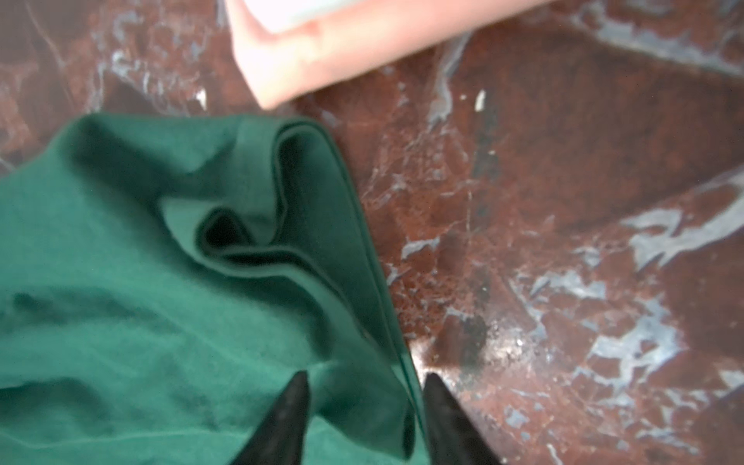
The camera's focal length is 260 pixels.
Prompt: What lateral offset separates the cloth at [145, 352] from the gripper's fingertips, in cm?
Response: Left: 9.0 centimeters.

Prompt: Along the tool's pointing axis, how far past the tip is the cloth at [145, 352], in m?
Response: 0.017 meters.

